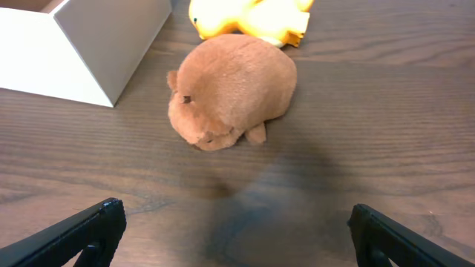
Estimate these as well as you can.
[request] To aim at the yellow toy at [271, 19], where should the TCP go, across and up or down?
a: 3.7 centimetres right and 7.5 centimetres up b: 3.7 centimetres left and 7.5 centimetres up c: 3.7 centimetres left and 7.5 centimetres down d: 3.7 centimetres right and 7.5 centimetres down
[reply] a
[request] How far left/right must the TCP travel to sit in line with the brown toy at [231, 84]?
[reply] 0.3 centimetres left
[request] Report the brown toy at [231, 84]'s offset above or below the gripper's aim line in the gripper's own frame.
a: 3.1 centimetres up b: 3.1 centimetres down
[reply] a
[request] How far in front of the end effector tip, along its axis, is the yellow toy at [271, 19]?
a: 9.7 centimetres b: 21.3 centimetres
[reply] b
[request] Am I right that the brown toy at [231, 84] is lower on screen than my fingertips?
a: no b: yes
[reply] a
